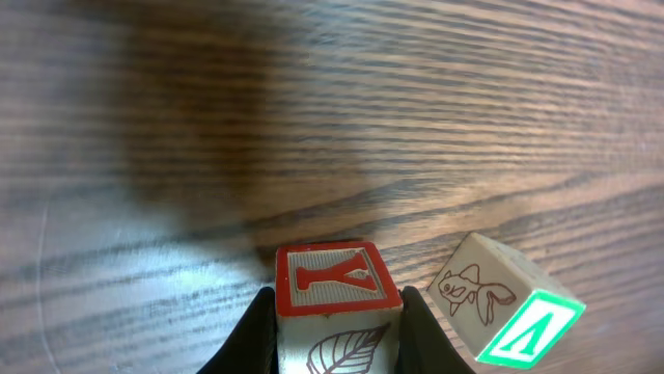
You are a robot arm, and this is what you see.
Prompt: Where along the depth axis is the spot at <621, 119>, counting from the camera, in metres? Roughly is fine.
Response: Around 0.12 metres.

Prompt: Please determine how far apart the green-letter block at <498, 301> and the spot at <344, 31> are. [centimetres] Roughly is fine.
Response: I'd say 9 centimetres.

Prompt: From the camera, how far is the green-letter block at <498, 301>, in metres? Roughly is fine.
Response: Depth: 0.10 metres.

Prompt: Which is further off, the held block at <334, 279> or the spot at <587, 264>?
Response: That would be the spot at <587, 264>.

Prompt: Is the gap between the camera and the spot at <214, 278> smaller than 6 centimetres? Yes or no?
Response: No.

